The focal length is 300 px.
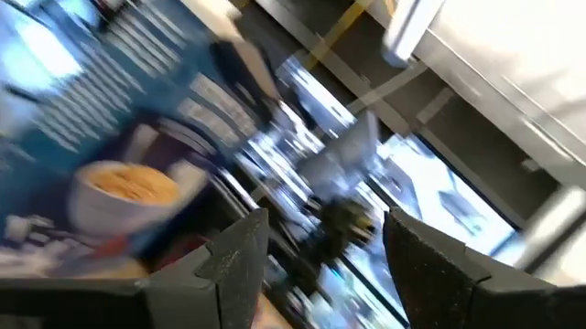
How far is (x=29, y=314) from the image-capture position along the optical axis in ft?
0.121

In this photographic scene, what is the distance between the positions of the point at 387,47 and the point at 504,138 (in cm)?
216.7

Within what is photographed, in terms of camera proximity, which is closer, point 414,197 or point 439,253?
point 439,253

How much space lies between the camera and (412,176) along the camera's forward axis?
3514mm

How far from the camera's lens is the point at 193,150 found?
336mm

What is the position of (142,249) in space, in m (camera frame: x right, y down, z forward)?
(-0.209, 0.110, 0.401)

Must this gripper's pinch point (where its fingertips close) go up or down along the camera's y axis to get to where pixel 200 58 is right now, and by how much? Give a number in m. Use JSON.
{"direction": "up", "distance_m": 0.111}

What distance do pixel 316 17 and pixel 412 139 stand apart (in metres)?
1.816

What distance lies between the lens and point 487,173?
3.453 m

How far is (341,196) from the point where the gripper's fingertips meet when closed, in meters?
0.540

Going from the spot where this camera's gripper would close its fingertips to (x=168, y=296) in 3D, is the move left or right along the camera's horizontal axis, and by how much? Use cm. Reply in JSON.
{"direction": "left", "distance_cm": 2.8}

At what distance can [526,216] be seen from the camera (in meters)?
3.427

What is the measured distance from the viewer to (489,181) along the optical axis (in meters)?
3.449

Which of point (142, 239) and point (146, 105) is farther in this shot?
point (142, 239)

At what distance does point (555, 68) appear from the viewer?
252.5 centimetres

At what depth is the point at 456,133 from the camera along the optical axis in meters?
3.473

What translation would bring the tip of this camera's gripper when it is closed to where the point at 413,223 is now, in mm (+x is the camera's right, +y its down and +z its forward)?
(26, -2, -20)

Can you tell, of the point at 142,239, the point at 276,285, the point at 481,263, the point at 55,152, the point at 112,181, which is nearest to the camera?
the point at 481,263

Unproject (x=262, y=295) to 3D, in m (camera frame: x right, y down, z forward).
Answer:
(-0.083, 0.317, 0.735)

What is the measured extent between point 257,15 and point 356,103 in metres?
1.525

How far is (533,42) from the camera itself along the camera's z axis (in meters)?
2.494

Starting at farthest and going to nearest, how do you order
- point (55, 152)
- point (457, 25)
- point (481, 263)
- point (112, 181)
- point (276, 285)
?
point (457, 25), point (276, 285), point (112, 181), point (55, 152), point (481, 263)

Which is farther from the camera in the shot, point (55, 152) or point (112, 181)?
point (112, 181)

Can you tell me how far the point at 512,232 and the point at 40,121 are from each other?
431.8cm

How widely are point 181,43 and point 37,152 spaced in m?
0.135

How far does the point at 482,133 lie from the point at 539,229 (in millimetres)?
1247

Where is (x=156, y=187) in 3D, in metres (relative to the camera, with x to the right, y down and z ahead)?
(-0.158, 0.022, 0.335)
